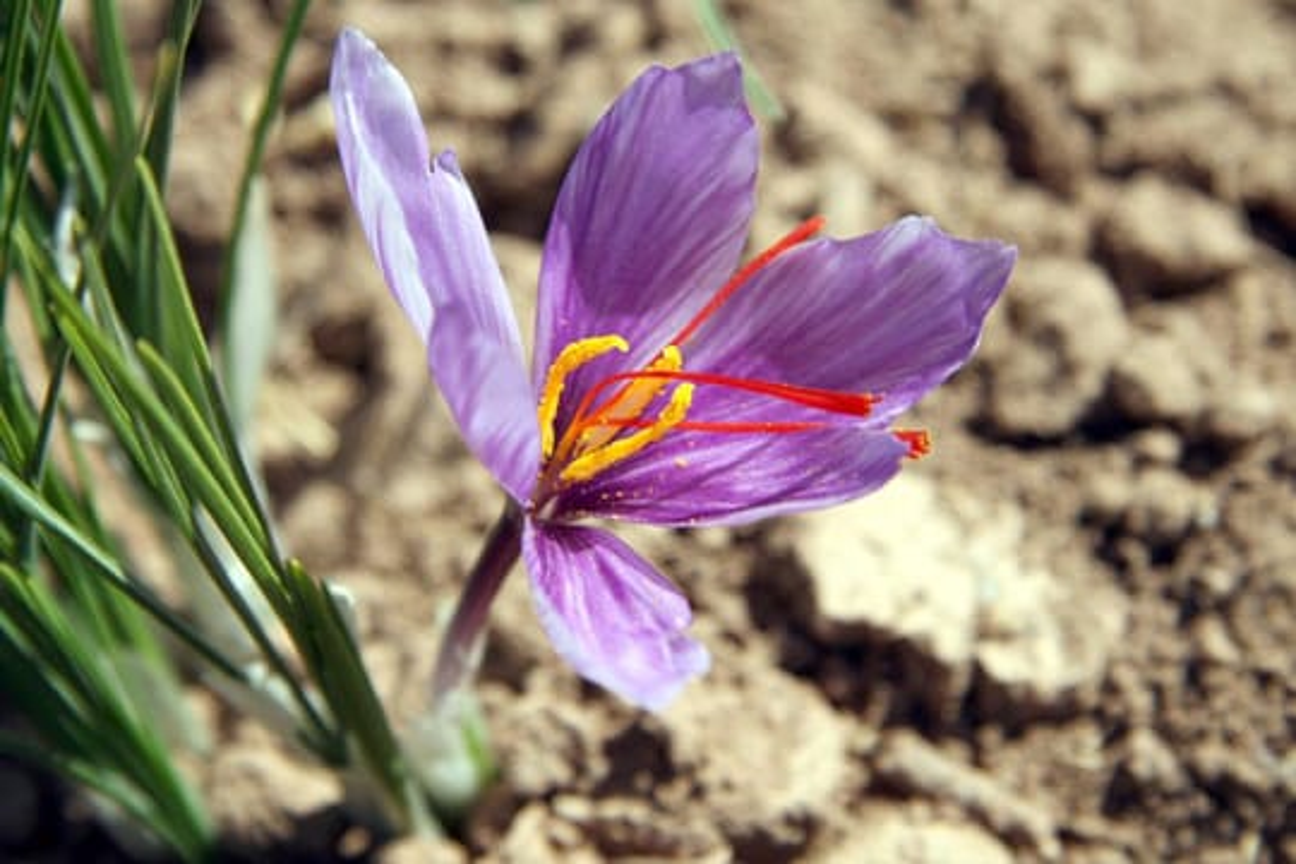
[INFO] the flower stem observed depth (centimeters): 18.5
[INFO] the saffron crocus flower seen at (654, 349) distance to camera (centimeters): 19.0
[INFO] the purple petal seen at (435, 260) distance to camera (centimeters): 17.2
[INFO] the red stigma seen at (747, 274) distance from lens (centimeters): 18.2
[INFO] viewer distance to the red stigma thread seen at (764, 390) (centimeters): 17.5
